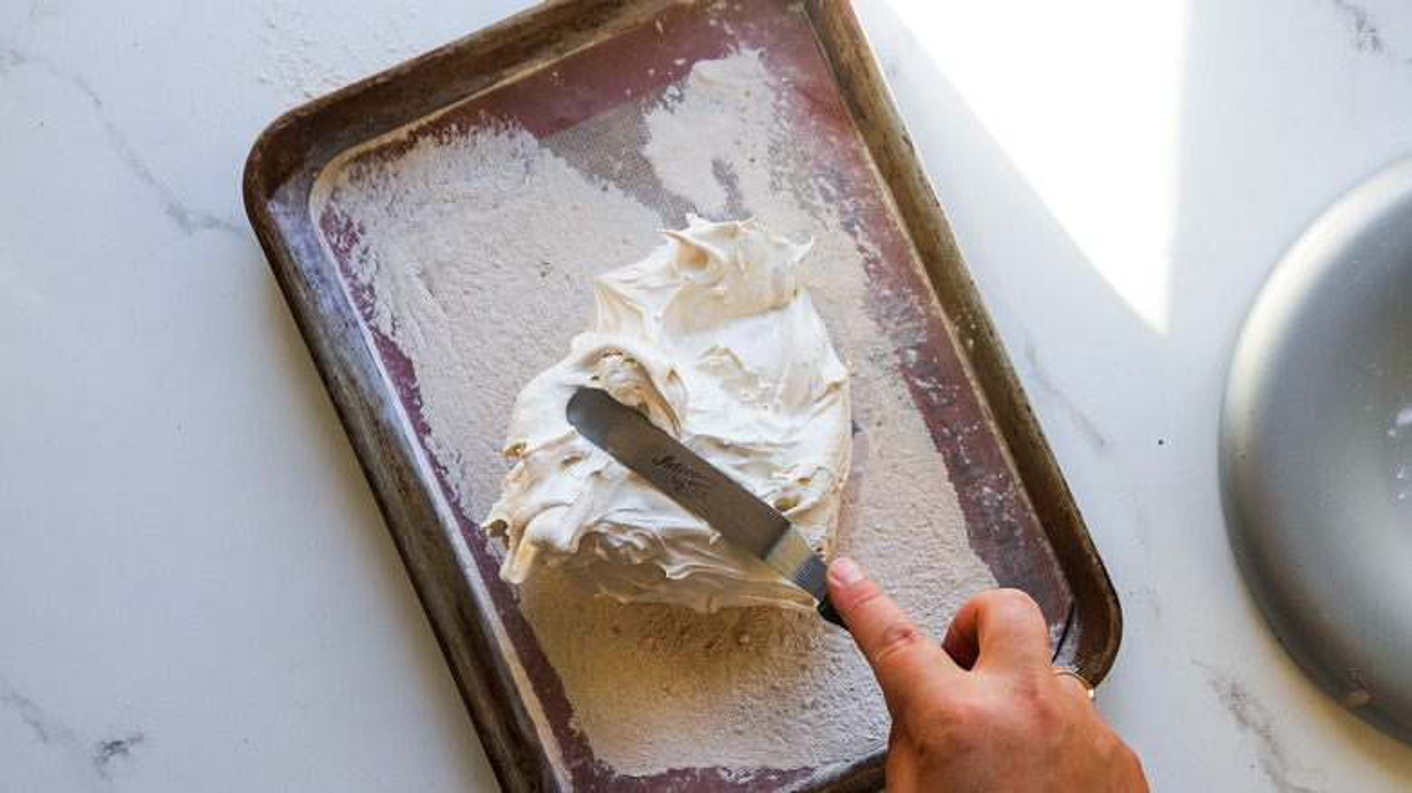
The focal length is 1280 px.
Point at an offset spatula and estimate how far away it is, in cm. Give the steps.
Pixel: (701, 489)
Edges: (574, 395), (842, 620)
Size in pixels = √((842 - 574)² + (620 - 395)²) = 350 px
Physical size ≈ 12.4 cm
Distance from the camera = focal length × physical size / size in pixels = 1280 × 12.4 / 350 = 45.3 cm
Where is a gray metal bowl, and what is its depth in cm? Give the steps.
Pixel: (1335, 453)
Edges: (1335, 697), (1351, 192)
Size in pixels = √((1351 - 1335)² + (697 - 192)²) = 505 px
Physical size ≈ 19.9 cm
Distance from the camera = focal length × physical size / size in pixels = 1280 × 19.9 / 505 = 50.4 cm
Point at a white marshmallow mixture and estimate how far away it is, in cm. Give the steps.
Pixel: (699, 391)
Edges: (580, 587), (797, 247)
Size in pixels = √((797 - 580)² + (587 - 247)²) = 403 px
Physical size ≈ 14.8 cm
Distance from the camera = focal length × physical size / size in pixels = 1280 × 14.8 / 403 = 47.0 cm
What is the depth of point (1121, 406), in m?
0.535
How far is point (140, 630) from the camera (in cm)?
52.0
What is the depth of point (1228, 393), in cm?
52.5
